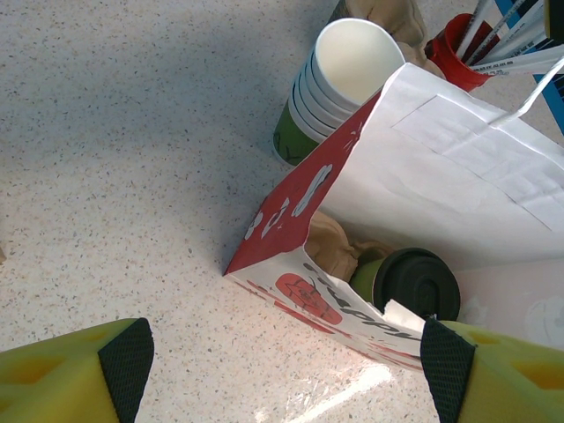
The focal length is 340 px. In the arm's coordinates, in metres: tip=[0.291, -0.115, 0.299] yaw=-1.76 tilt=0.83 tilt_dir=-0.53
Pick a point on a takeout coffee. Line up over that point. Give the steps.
Takeout coffee: at (414, 282)
Where the gripper would land: (192, 320)
Offset right in the picture ≈ 0.179 m
Offset up in the picture ≈ 0.035 m
Picture right, in the arm's axes = (cos(yaw), sin(yaw)) = (cos(-1.76), sin(-1.76)) = (-0.188, -0.982)
Picture up, in the arm's axes = (-sin(yaw), cos(yaw)) = (0.982, -0.188)
Move = offset right · picture right + offset up · picture up = 0.179 · (-0.188, -0.982) + 0.035 · (0.982, -0.188) = (0.001, -0.182) m
New position = tip + move = (0.291, -0.115) + (0.001, -0.182) = (0.292, -0.297) m
Distance to move = √(0.001² + (-0.182)²) = 0.182 m
Lined up before the move (within 0.02 m)? 0.182 ≥ 0.02, so no
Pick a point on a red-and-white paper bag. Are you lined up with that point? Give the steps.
Red-and-white paper bag: at (458, 167)
Where the gripper would land: (192, 320)
Offset right in the picture ≈ 0.151 m
Offset up in the picture ≈ 0.104 m
Picture right, in the arm's axes = (cos(yaw), sin(yaw)) = (cos(-1.76), sin(-1.76)) = (-0.188, -0.982)
Picture up, in the arm's axes = (-sin(yaw), cos(yaw)) = (0.982, -0.188)
Move = offset right · picture right + offset up · picture up = 0.151 · (-0.188, -0.982) + 0.104 · (0.982, -0.188) = (0.074, -0.168) m
New position = tip + move = (0.291, -0.115) + (0.074, -0.168) = (0.365, -0.283) m
Distance to move = √(0.074² + (-0.168)²) = 0.184 m
Lined up (within 0.02 m)? 0.184 ≥ 0.02, so no
